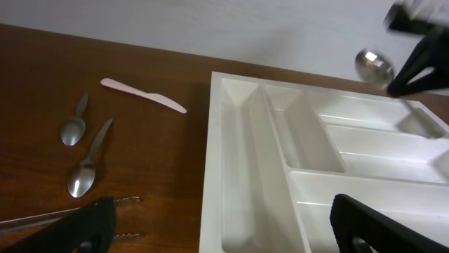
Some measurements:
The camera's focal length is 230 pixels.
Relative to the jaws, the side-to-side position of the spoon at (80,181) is 16.1 cm to the left.
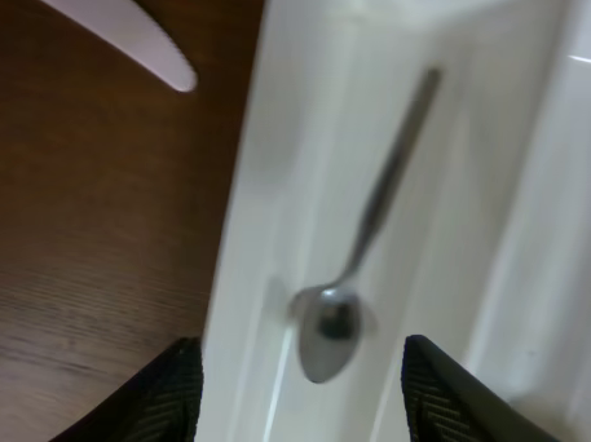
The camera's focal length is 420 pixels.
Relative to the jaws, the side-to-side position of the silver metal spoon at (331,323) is 1.3 cm to the right.
